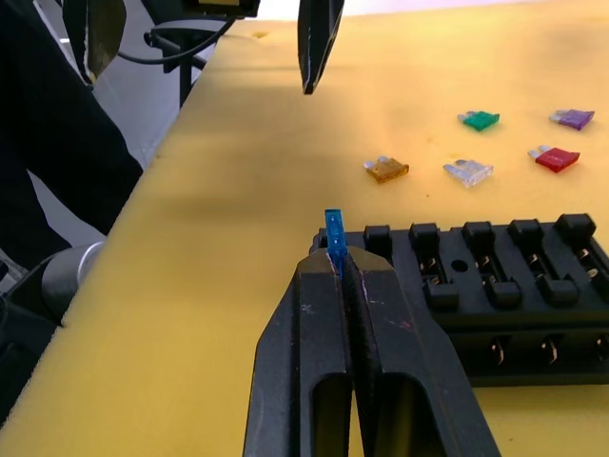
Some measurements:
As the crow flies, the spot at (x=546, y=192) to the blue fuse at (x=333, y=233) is 13.8 centimeters.
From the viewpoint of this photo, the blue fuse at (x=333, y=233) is 10.2 centimeters away.
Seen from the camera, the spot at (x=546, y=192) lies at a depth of 18.2 centimeters.
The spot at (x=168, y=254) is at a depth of 16.4 centimeters.
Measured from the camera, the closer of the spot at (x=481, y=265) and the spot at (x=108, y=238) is the spot at (x=481, y=265).
